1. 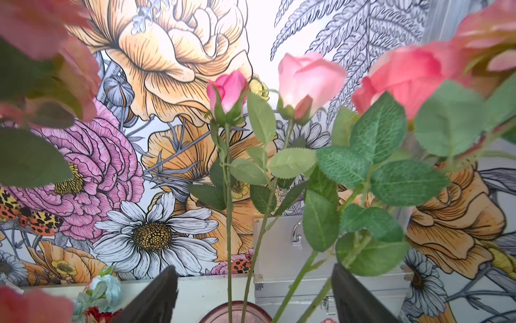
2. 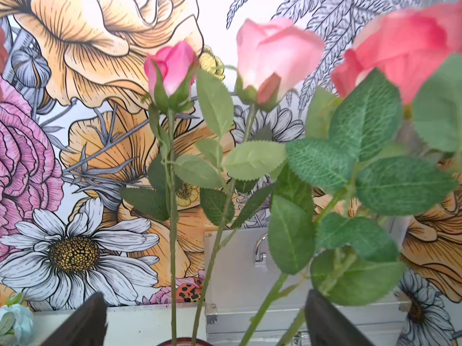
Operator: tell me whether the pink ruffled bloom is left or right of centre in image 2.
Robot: left
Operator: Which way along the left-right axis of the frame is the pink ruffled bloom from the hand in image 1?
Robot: left
